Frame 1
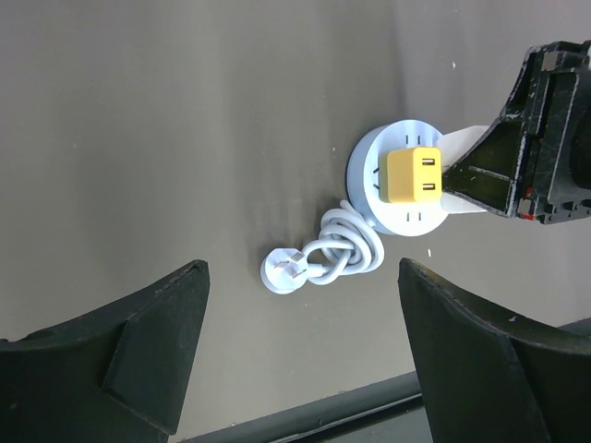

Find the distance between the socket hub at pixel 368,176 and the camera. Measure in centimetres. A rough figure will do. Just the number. 30
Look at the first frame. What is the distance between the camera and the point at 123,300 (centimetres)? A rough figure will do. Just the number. 10
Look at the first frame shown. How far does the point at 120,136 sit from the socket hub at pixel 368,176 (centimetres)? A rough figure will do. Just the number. 19
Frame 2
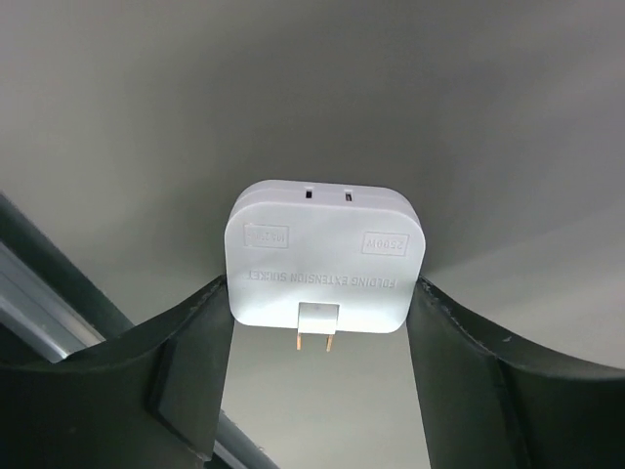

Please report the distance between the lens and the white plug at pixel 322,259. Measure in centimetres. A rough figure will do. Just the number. 13
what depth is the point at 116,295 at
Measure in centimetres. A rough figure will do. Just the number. 16
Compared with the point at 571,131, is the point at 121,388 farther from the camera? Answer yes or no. no
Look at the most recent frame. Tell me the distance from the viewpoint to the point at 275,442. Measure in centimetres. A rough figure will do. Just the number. 21
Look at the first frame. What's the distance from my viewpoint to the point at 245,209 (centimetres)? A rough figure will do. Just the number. 29
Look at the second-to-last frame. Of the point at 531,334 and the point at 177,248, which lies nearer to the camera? point at 531,334
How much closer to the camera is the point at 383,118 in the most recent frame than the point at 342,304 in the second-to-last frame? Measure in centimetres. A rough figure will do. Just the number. 21
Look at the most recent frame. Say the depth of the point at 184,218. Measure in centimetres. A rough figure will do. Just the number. 14
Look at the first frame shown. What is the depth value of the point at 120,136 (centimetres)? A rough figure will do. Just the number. 26
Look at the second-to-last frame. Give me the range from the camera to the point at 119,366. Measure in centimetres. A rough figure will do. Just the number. 8
